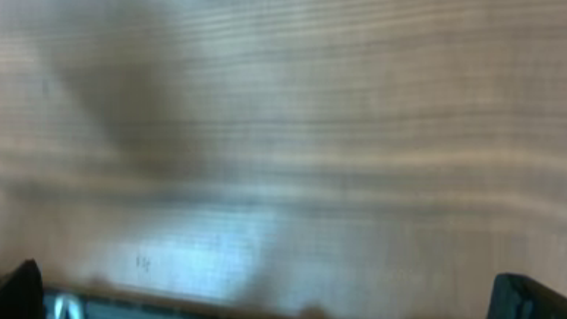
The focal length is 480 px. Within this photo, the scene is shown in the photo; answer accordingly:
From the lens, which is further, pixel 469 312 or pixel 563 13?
pixel 469 312

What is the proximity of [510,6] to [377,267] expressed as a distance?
0.172m

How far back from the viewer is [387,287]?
1.020 feet

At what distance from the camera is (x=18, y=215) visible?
17.35 inches

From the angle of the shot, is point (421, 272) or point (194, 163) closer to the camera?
point (421, 272)

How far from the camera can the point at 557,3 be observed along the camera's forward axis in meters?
0.236

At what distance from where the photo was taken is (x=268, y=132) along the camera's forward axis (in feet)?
1.042

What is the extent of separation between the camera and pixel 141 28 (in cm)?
33.8

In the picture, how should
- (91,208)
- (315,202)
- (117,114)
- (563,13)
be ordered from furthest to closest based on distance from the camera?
(91,208)
(117,114)
(315,202)
(563,13)

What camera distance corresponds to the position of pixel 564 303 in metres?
0.081

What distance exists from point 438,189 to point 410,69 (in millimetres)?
72

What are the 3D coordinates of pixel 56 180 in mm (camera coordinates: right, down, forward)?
(-197, 18, 409)

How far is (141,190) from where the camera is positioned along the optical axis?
1.226 feet

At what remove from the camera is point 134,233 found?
0.387 m

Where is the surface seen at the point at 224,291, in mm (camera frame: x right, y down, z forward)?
(-44, 98, 363)

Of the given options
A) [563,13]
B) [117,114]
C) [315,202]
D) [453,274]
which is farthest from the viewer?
[117,114]

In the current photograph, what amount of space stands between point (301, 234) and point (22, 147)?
0.268m

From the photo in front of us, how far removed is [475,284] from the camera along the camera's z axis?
288 millimetres

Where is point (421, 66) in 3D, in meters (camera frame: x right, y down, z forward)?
(0.078, -0.053, 0.269)

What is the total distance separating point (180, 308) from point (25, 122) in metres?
0.210

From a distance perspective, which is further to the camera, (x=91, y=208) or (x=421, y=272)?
(x=91, y=208)

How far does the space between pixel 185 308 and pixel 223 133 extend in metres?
0.148

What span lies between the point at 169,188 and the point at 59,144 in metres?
0.115
